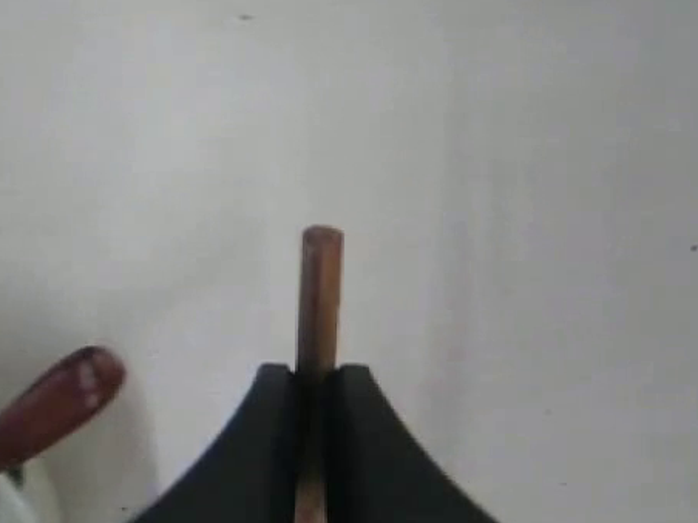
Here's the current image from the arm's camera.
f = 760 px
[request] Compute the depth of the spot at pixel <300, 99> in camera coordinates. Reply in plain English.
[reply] That's 22.9 cm.
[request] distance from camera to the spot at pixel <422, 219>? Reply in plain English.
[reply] About 23.7 cm.
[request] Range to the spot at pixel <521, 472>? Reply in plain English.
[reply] It's roughly 25.5 cm from the lens.
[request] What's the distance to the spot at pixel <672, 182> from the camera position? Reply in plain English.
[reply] Estimated at 23.1 cm.
